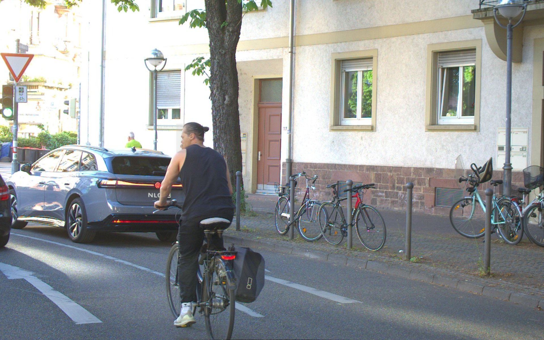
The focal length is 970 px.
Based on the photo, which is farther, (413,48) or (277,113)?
(277,113)

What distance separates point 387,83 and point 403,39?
1.03 m

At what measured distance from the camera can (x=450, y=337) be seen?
26.9 ft

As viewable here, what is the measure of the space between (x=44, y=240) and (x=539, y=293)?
8.10 meters

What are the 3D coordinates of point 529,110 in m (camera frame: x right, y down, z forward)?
(4.86, -1.05, 18.19)

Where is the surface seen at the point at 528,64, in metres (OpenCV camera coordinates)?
(4.86, -1.91, 18.23)

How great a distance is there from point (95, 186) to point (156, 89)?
1274 centimetres

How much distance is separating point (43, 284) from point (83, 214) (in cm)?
454

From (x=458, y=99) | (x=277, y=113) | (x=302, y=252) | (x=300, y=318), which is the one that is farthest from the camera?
(x=277, y=113)

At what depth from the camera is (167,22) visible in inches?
1064

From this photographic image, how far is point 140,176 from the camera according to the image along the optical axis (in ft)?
48.3

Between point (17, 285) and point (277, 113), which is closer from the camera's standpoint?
point (17, 285)

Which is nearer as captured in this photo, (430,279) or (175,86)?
(430,279)

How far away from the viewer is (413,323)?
8826 mm

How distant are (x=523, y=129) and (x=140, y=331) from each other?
12.0m

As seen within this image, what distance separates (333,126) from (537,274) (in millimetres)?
11436

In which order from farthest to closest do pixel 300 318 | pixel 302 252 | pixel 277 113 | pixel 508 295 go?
1. pixel 277 113
2. pixel 302 252
3. pixel 508 295
4. pixel 300 318

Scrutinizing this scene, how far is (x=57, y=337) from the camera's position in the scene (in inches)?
308

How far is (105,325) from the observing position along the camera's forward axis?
836cm

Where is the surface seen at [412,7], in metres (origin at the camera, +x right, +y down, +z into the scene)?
(3.07, -3.39, 20.86)

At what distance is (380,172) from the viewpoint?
21.6 metres

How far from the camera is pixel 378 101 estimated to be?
2613 centimetres

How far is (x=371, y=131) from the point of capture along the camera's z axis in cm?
2187
